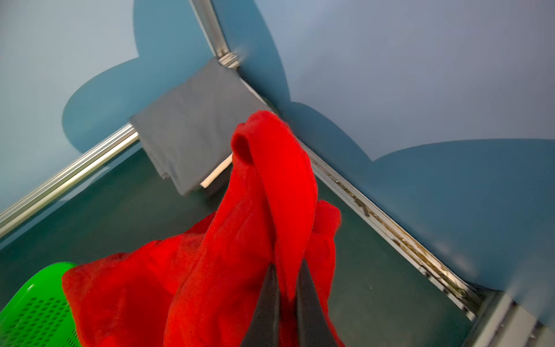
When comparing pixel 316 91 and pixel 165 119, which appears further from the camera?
pixel 165 119

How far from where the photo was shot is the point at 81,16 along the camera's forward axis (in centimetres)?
34.2

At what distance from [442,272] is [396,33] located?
0.388 m

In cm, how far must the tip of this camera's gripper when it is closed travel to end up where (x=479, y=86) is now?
22.9

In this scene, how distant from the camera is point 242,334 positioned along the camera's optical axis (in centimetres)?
8.4

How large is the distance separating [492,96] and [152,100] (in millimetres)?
614

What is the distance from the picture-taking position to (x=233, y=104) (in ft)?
1.421

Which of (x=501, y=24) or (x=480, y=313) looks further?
(x=480, y=313)

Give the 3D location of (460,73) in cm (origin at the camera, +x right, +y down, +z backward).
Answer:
(16.7, -8.0, -17.6)

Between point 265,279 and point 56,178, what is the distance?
615 mm

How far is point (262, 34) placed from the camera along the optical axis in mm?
371

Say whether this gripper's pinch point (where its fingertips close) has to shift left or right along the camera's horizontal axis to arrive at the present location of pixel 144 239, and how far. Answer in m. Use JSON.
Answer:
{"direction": "left", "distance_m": 0.290}

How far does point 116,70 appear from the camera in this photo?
421 mm

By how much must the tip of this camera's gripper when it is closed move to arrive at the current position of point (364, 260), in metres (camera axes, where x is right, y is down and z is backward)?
(0.159, 0.109, -0.259)

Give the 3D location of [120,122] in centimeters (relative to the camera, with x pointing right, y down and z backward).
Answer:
(-39.0, -10.4, -48.2)

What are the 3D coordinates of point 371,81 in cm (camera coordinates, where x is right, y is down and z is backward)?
(12.2, -10.3, -25.2)

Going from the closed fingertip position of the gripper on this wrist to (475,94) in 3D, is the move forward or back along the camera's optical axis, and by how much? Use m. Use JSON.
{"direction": "forward", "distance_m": 0.083}

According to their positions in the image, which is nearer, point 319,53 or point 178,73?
point 319,53

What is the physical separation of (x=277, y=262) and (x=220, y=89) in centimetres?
44.8

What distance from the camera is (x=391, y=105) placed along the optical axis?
0.252 metres

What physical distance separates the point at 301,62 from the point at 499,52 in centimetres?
24.1

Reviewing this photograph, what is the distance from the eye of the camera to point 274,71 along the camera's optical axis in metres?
0.420

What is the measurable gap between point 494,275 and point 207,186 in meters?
0.525

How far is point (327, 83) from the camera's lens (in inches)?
12.50

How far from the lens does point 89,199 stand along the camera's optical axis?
499 mm

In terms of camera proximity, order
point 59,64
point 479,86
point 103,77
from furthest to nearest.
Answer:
point 103,77 > point 59,64 > point 479,86

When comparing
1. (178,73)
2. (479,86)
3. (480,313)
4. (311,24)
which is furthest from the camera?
(178,73)
